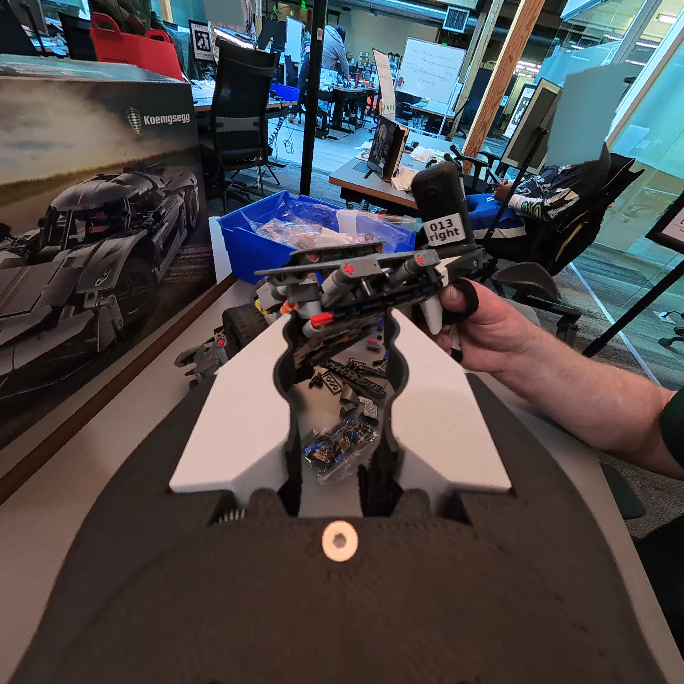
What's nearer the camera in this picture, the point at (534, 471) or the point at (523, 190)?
The point at (534, 471)
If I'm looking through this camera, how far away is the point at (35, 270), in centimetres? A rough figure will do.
Approximately 24 centimeters
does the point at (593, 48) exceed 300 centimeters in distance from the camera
Yes
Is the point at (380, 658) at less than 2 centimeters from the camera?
No
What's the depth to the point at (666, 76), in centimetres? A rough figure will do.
Approximately 254 centimeters
